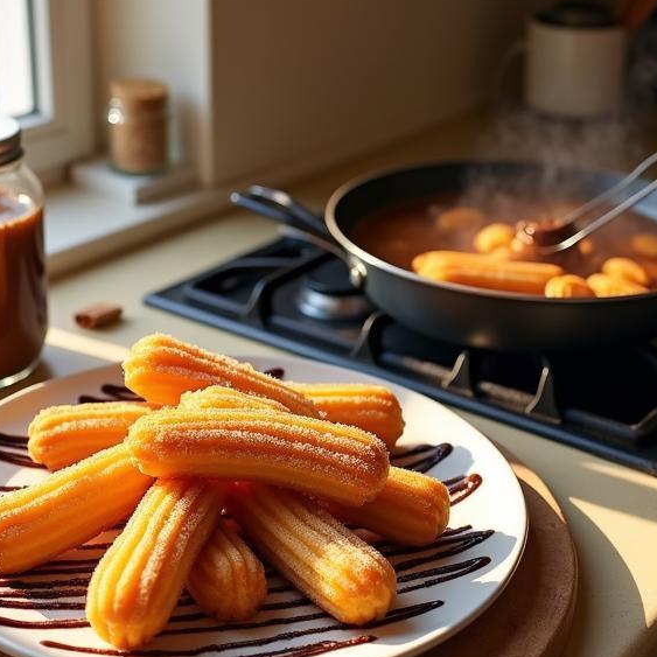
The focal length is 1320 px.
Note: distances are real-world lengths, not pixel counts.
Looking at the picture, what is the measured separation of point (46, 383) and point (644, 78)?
1.29 meters

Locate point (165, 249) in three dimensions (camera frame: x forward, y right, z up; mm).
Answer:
(1447, -180, 88)

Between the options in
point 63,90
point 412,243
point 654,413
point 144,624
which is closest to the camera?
point 144,624

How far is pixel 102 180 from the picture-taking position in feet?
4.99

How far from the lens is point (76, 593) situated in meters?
0.82

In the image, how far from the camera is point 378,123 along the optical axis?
1.80 meters

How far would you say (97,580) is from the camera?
780 mm

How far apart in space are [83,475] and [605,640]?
0.35 meters

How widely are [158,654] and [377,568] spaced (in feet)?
0.45

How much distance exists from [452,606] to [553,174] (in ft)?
2.25

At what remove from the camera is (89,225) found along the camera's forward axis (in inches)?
56.2

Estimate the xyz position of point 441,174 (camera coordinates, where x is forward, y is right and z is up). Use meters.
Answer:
(1.40, 0.12, 0.16)

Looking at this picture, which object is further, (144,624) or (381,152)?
(381,152)

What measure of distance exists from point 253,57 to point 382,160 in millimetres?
283

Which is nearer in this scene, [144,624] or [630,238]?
[144,624]

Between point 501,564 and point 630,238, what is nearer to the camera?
point 501,564

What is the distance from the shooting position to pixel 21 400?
1.01 metres

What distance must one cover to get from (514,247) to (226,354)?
0.30 metres

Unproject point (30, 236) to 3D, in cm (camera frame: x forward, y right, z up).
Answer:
(108, -25, 8)

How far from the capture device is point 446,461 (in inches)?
38.8

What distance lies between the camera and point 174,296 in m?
1.30

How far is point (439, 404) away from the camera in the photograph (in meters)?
1.06

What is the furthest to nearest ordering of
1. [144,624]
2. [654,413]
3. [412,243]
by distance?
[412,243] → [654,413] → [144,624]
